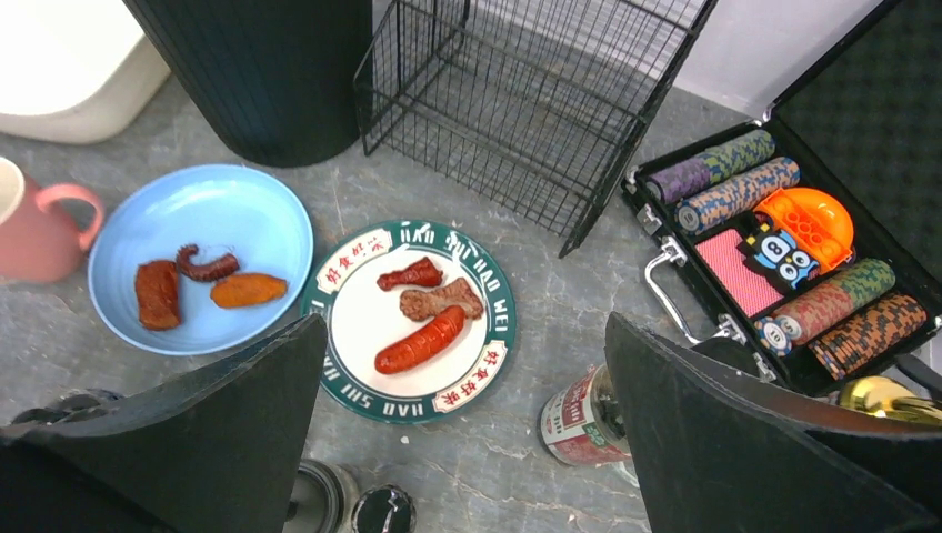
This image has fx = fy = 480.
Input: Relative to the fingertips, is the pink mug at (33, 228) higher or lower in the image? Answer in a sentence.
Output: The pink mug at (33, 228) is higher in the image.
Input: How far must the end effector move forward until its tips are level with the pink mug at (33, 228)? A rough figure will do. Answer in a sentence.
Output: To be level with the pink mug at (33, 228), the gripper must still advance 190 mm.
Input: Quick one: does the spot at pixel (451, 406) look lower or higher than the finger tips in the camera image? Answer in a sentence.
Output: In the camera image, the spot at pixel (451, 406) appears lower than the finger tips.
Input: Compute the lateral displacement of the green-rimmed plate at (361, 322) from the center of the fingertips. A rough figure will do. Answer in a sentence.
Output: Laterally, the green-rimmed plate at (361, 322) lies away from the gripper tips by 101 mm left.
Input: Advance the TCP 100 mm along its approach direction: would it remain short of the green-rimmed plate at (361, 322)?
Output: yes
